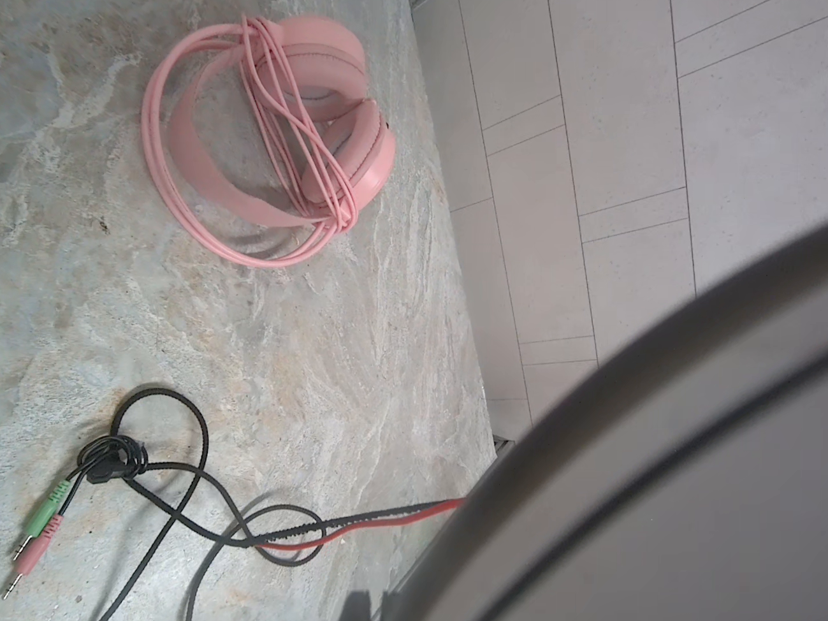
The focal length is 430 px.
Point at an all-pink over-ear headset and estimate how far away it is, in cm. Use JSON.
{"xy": [301, 62], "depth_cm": 35.3}
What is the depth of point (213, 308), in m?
0.364
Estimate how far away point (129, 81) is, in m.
0.324
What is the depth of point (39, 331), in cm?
27.3
